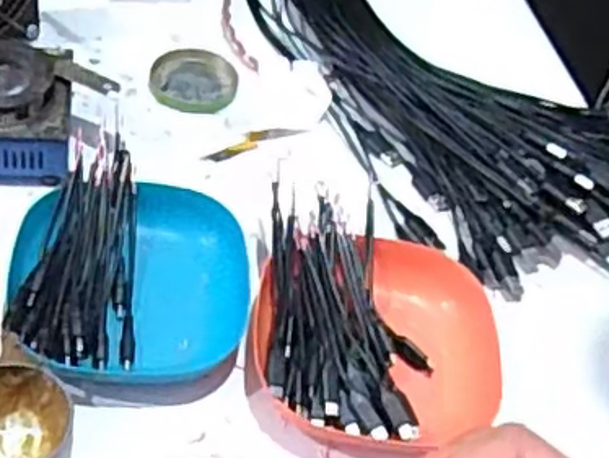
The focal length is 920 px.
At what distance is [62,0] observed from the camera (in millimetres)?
735

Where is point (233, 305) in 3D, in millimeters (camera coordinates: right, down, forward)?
(-42, 44, 540)

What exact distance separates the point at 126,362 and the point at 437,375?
0.179 m

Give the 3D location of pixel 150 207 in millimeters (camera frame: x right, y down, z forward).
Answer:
(-97, -13, 574)

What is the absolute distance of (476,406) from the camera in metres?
0.528

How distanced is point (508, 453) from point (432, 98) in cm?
46.6

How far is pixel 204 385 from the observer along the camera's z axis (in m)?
0.527

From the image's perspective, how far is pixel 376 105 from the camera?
693 mm

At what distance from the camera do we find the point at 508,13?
0.830m

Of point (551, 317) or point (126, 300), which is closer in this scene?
point (126, 300)

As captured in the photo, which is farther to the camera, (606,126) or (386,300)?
(606,126)

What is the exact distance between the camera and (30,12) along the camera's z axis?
0.686 meters

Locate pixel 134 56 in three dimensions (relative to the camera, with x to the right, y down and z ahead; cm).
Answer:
(-13.3, -13.5, 70.7)

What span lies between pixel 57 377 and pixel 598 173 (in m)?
0.387

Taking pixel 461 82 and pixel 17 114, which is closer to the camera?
pixel 17 114

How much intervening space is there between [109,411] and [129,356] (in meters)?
0.034

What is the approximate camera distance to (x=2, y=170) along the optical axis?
57.7cm

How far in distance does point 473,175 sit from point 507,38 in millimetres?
207

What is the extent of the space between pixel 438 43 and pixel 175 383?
410 mm

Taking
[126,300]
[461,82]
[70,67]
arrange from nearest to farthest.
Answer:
[126,300] < [70,67] < [461,82]

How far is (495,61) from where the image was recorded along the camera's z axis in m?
0.790

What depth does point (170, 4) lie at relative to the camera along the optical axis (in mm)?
759

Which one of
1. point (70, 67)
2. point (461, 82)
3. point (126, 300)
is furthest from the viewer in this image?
point (461, 82)
